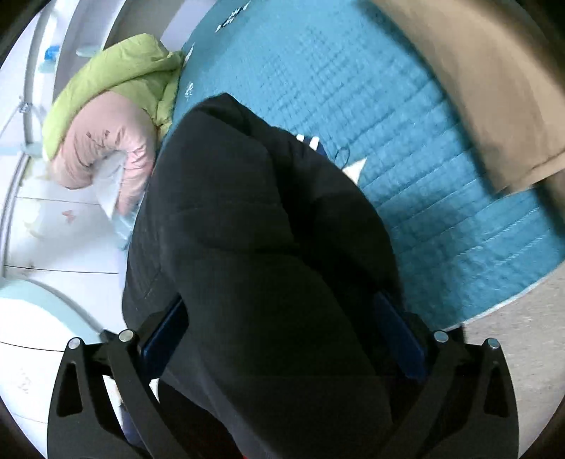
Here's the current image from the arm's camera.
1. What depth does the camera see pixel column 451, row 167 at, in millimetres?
109 mm.
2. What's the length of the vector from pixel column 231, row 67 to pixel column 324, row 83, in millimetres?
256 mm.
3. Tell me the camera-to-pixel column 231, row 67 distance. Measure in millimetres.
319 mm.
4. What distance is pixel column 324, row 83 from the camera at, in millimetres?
176 mm.
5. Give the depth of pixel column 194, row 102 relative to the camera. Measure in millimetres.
434 mm.
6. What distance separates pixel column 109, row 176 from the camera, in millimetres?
617 mm.
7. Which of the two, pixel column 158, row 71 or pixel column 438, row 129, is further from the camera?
Pixel column 158, row 71.
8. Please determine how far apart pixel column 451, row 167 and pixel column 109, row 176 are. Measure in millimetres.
933 mm.
